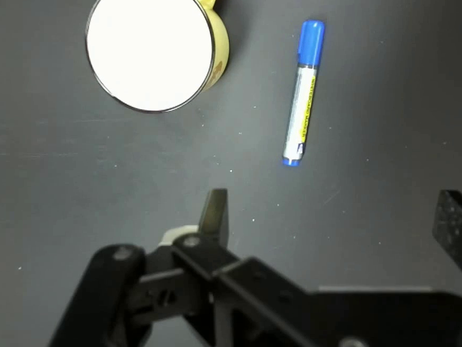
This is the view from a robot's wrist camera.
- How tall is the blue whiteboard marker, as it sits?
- 1.9 centimeters
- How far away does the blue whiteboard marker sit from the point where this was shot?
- 33.5 centimeters
